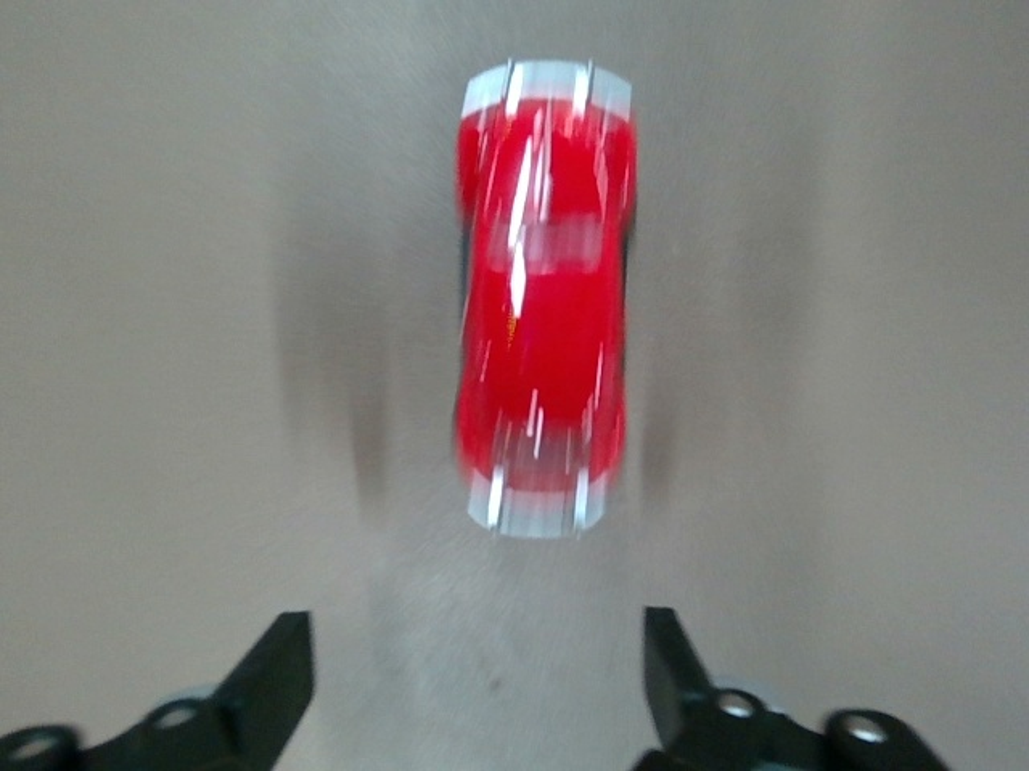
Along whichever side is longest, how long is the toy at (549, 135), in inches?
~5 inches.
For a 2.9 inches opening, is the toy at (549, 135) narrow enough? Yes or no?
Yes.
